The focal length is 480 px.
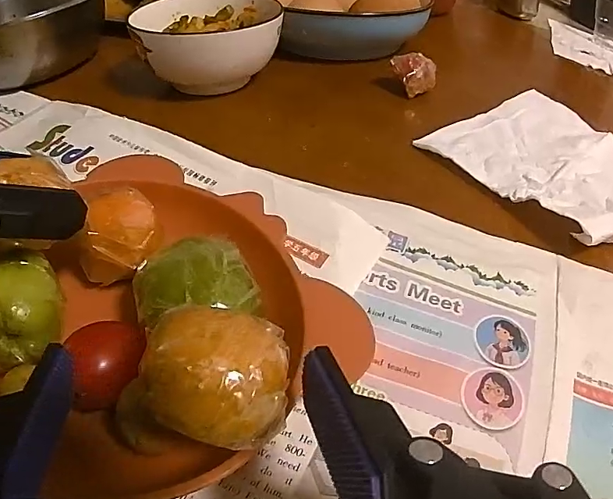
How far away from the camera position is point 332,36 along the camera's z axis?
1.169 feet

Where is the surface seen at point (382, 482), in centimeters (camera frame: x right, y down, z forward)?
(1.5, 3.9, 7.4)

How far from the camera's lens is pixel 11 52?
305 millimetres

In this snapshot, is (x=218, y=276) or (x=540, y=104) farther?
(x=540, y=104)

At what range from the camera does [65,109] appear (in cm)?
30.6

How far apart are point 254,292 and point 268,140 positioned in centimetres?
16.0

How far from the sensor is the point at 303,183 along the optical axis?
259 millimetres

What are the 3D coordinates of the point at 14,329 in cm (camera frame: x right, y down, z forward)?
(-9.8, 2.9, 13.9)

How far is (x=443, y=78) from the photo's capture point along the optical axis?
38.1 cm

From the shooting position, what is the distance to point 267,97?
0.336 m

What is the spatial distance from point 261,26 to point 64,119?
5.97 inches

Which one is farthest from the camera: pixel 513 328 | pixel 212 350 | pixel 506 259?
pixel 506 259

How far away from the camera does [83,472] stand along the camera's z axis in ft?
0.421

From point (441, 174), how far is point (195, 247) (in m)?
0.172

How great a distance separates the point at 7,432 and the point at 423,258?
0.188 metres

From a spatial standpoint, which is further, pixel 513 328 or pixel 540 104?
pixel 540 104

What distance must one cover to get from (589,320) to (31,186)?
24.4 cm

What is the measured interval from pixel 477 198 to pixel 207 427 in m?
0.208

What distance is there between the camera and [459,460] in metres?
0.078

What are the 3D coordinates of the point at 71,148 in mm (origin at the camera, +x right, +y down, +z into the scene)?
(-142, -63, 263)

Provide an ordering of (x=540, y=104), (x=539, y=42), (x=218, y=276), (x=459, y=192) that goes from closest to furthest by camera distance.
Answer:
1. (x=218, y=276)
2. (x=459, y=192)
3. (x=540, y=104)
4. (x=539, y=42)

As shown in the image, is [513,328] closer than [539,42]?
Yes

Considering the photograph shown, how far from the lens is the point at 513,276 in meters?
0.217
